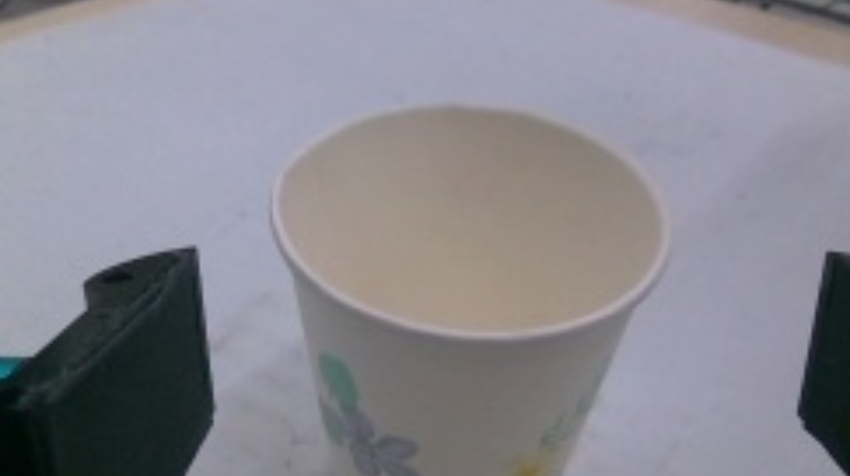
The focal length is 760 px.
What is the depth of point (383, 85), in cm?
35.6
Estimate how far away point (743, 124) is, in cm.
34.8
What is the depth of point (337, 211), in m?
0.156
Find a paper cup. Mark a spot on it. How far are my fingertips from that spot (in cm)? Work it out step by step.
Where the fingertips would meet: pixel (502, 333), depth ≈ 11.4 cm
Paper cup: pixel (470, 229), depth ≈ 17.4 cm
Forward = object depth − fingertip depth = 17.4 − 11.4 = 6.0 cm
Right of the fingertips ≈ -0.2 cm
Down from the fingertips ≈ -2.0 cm
Straight-line distance = √(forward² + right² + down²) = √(6.0² + (-0.2)² + (-2.0)²) = 6.3 cm
